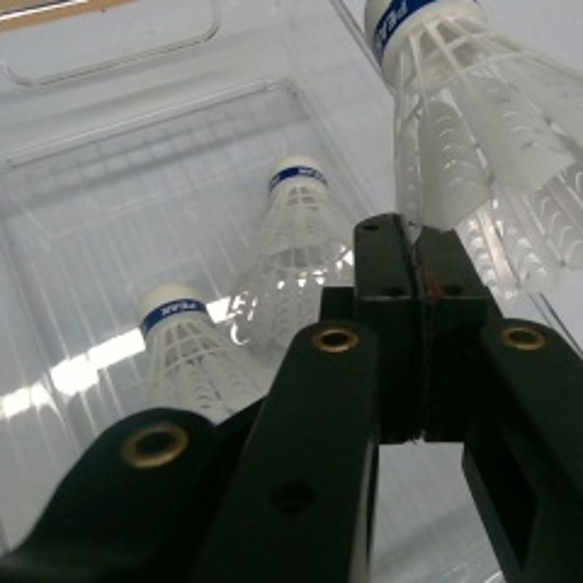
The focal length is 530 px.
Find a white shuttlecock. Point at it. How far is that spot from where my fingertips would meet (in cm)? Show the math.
Where the fingertips would meet: pixel (396, 269), depth ≈ 10.8 cm
White shuttlecock: pixel (210, 380), depth ≈ 18.0 cm
Ahead = object depth − fingertip depth = 18.0 − 10.8 = 7.2 cm
Right of the fingertips ≈ -6.0 cm
Down from the fingertips ≈ 3.5 cm
Total distance = √(ahead² + right² + down²) = √(7.2² + (-6.0)² + 3.5²) = 10.0 cm
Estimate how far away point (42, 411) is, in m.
0.197
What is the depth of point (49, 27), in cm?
26.7
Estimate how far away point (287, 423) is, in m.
0.063
